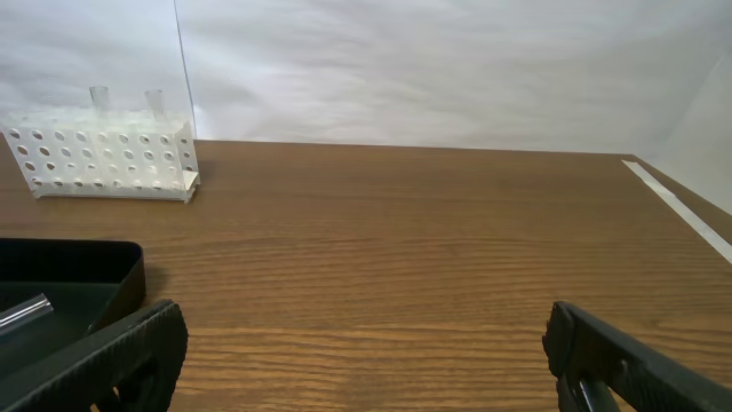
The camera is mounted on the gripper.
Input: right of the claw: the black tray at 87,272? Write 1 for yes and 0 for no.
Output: 0
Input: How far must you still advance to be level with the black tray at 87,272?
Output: 18.2cm
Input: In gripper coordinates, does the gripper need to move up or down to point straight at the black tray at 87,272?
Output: down
